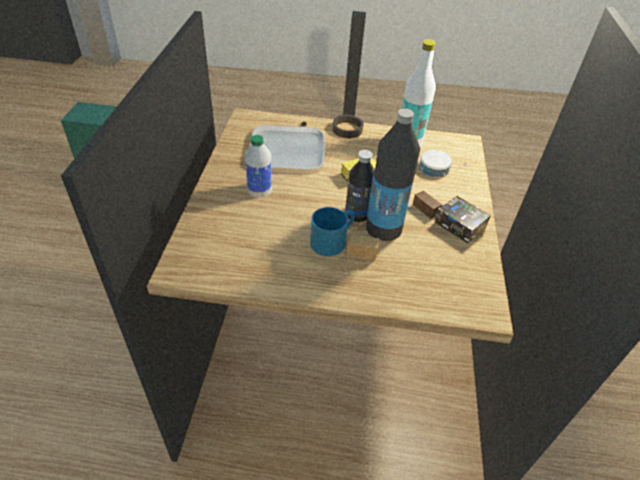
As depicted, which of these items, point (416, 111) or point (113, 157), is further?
point (416, 111)

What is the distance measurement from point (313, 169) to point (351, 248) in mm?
306

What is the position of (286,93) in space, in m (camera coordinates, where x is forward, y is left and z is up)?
(3.462, 0.227, 0.992)

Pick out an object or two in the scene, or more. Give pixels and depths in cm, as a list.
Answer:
- bottle (421, 91): 131.5 cm
- box (362, 246): 112.2 cm

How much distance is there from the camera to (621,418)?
189.1 centimetres

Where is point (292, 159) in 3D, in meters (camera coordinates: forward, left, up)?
(1.390, 0.075, 0.219)

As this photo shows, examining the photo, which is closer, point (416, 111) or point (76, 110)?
point (416, 111)

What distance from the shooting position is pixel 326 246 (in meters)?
1.121

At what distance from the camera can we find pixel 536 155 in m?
3.081

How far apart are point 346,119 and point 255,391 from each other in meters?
1.043

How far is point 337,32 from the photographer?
11.348 ft

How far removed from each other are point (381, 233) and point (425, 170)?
29.1 centimetres

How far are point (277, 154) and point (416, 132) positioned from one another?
1.265 ft

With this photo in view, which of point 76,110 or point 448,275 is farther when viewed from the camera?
point 76,110

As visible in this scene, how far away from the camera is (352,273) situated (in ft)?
3.644

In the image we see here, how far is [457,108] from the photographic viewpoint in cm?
343.0

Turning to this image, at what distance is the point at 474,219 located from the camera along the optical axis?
3.900ft

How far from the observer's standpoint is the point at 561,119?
1.434m
